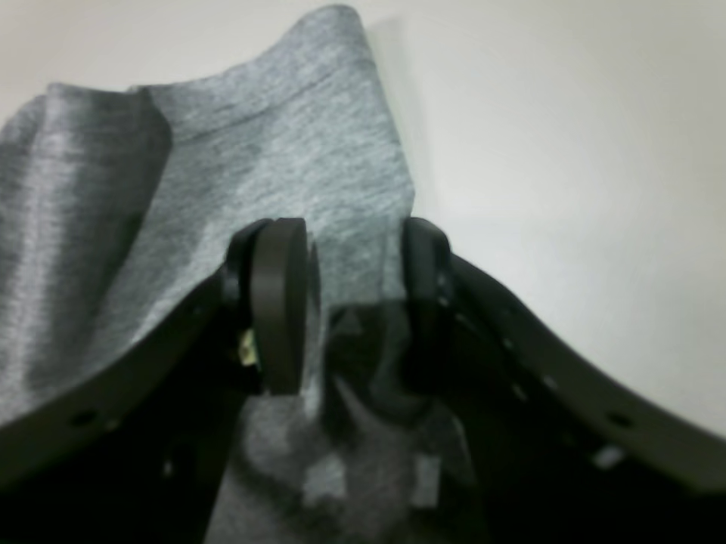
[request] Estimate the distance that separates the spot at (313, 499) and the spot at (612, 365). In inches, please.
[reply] roughly 3.2 inches
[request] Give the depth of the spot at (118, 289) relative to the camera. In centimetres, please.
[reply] roughly 12.2 centimetres
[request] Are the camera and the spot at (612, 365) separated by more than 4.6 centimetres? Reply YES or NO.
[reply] YES
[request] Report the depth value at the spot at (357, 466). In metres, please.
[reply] roughly 0.099 metres
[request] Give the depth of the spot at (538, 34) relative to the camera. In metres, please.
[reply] roughly 0.109 metres
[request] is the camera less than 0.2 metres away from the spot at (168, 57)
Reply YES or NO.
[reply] YES
